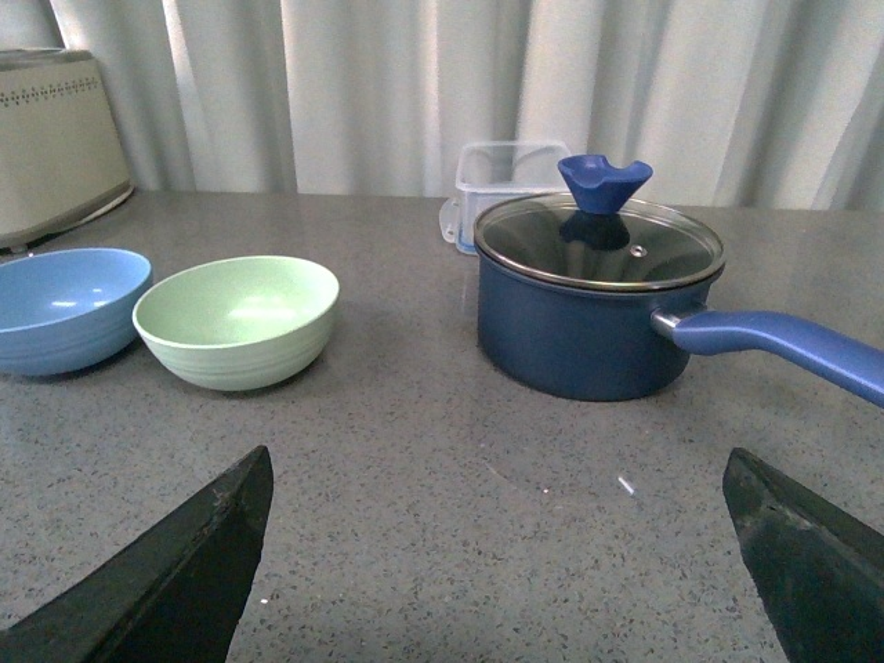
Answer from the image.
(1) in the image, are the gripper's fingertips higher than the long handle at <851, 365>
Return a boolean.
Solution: false
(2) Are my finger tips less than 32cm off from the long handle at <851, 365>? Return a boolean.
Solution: true
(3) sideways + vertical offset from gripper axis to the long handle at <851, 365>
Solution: right: 17.2cm; down: 6.1cm
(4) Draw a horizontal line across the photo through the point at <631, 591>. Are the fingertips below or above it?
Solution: above
